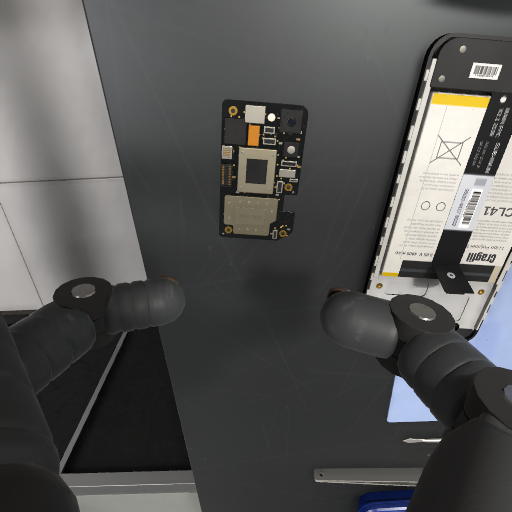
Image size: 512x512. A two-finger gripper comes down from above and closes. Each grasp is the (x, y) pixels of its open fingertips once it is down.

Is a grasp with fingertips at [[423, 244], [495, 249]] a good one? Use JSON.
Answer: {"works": false, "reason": "misses"}

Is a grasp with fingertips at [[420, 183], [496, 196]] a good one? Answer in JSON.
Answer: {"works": false, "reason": "misses"}

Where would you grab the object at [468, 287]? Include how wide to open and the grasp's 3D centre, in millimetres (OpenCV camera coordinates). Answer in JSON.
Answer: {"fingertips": [[435, 298], [458, 251]], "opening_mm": 30, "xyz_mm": [101, 11, 188]}

